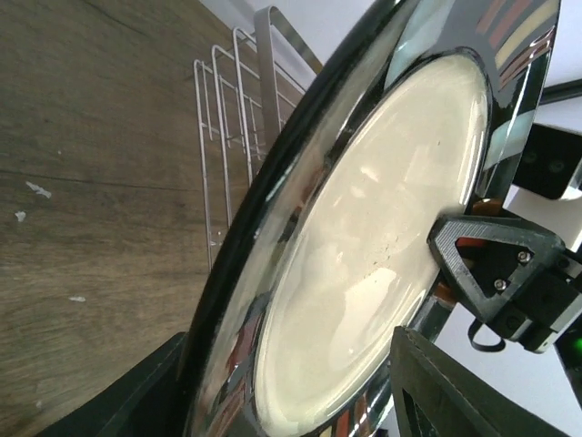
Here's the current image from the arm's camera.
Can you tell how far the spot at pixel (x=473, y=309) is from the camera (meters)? 0.213 m
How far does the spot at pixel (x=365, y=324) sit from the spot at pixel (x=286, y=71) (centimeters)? 49.7 cm
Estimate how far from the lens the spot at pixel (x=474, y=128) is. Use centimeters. 15.9 cm
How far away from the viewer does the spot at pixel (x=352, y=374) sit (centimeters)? 17.7 cm
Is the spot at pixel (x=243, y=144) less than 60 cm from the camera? yes
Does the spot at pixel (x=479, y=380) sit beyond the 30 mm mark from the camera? yes
